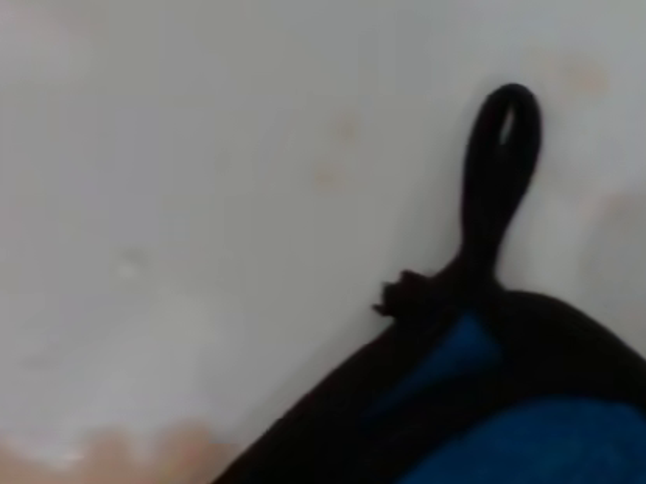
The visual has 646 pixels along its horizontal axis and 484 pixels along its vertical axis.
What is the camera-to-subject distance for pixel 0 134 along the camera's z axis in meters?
0.19

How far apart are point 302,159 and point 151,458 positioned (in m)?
0.07

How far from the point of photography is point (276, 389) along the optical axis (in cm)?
18.8

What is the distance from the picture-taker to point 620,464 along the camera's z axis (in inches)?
7.22

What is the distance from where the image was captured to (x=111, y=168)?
0.19 meters

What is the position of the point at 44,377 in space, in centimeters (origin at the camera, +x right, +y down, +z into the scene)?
(-5.4, 2.7, 18.8)

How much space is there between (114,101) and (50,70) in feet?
0.05

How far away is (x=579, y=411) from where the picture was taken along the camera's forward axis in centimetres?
18.6

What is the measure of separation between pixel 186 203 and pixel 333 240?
3.1cm

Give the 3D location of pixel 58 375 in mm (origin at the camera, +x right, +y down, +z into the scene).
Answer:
(-52, 26, 188)

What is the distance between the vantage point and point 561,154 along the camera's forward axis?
196 millimetres

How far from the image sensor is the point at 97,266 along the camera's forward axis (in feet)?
0.62

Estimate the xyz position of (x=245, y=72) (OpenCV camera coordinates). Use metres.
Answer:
(-0.016, -0.035, 0.196)

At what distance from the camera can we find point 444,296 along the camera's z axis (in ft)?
0.62

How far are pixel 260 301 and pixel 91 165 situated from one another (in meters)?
0.04

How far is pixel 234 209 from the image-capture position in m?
0.19

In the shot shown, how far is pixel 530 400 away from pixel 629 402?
0.02 metres
